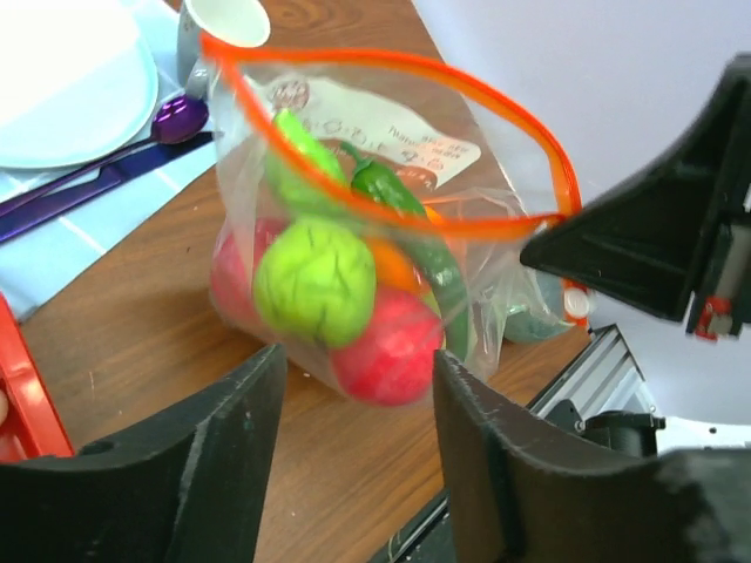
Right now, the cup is 36.2 cm from the gripper tips.
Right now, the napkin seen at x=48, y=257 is 28.9 cm from the gripper tips.
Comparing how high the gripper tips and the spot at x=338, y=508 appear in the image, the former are higher.
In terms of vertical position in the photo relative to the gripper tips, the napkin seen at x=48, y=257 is further up.
